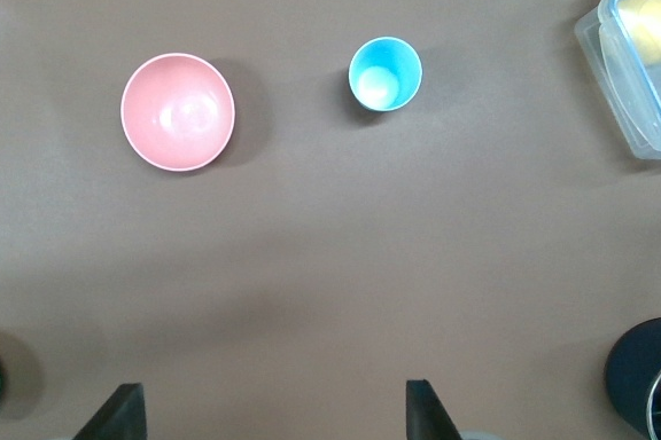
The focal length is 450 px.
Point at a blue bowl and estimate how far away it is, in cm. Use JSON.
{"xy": [385, 75], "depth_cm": 53.4}
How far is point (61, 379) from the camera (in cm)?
61.7
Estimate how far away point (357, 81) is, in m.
0.533
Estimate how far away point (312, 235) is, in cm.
57.4
